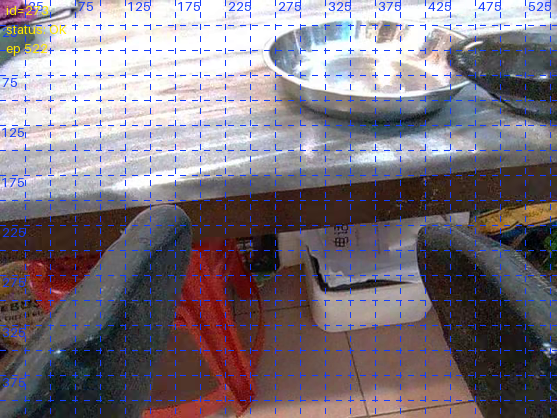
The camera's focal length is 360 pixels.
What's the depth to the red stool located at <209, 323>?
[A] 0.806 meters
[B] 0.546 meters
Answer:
B
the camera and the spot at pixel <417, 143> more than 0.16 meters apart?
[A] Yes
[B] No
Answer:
A
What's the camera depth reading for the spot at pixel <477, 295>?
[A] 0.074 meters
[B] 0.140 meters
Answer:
A
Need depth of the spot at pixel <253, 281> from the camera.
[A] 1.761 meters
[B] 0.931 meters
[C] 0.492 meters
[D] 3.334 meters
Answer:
B
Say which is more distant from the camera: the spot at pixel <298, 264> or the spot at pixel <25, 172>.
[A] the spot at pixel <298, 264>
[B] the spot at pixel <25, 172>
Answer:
A
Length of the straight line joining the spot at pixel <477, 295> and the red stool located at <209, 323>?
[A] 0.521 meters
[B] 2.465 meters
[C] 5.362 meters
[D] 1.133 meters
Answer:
A
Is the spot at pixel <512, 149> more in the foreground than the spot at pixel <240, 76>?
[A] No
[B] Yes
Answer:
B
